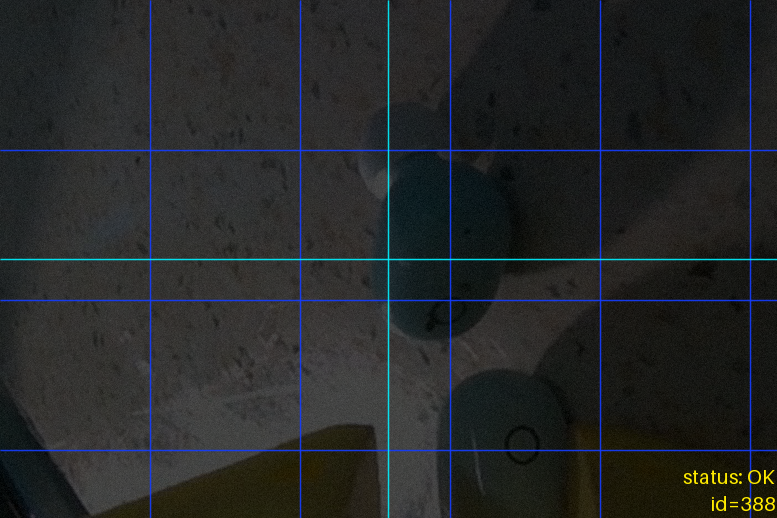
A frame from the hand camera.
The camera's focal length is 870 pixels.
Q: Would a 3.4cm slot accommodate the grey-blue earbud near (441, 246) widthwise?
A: Yes
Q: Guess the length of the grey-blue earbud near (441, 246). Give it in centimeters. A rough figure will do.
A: 3cm
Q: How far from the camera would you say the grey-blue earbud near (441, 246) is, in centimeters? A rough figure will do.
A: 9cm
